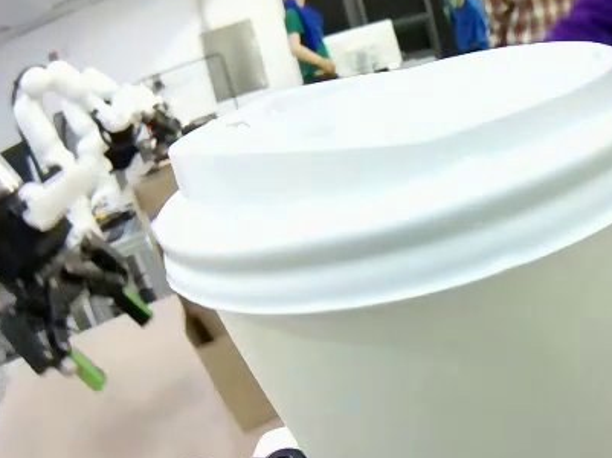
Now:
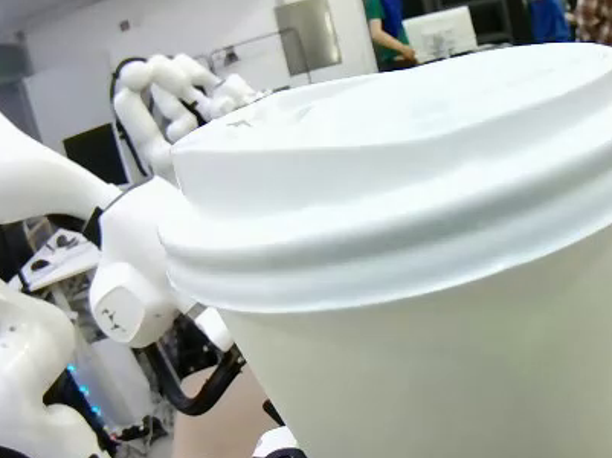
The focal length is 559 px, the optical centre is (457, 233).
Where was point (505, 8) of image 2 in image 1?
[433, 25]
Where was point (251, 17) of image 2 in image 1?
[176, 44]
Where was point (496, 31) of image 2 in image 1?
[425, 48]
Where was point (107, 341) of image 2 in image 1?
[17, 361]
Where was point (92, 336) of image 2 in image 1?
[2, 357]
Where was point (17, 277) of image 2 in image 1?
out of view
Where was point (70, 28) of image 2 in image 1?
[1, 60]
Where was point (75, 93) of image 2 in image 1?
[6, 127]
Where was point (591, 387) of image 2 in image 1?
on the gripper
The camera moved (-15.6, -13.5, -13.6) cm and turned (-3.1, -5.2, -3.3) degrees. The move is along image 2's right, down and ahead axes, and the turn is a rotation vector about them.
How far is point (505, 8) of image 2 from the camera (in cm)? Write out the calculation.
Same point in image 1: (433, 25)
Lens distortion: too large to triangulate
Depth by eye ~ 628.0 cm
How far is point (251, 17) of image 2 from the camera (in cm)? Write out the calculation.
Same point in image 1: (176, 44)
Lens distortion: too large to triangulate
Depth by eye ~ 559.3 cm
